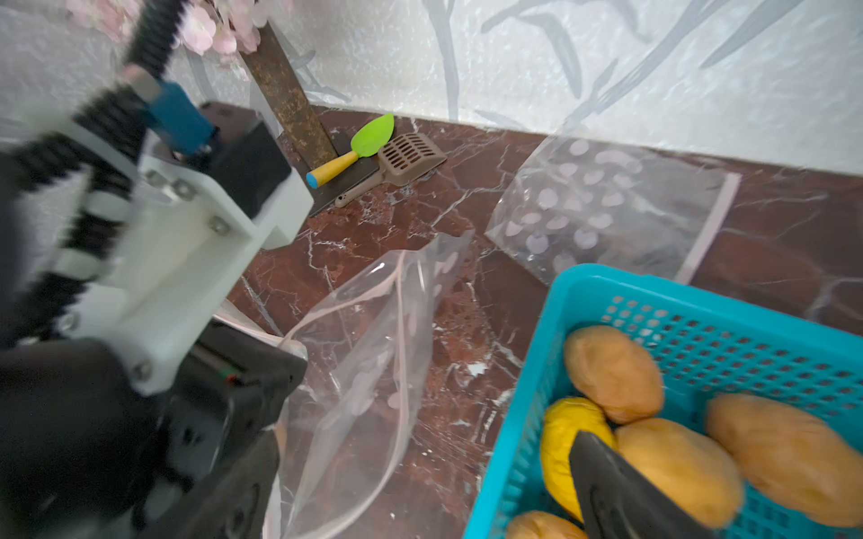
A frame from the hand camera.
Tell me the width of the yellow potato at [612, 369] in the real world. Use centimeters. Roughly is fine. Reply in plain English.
Around 6 cm across.
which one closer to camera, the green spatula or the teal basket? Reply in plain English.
The teal basket is closer.
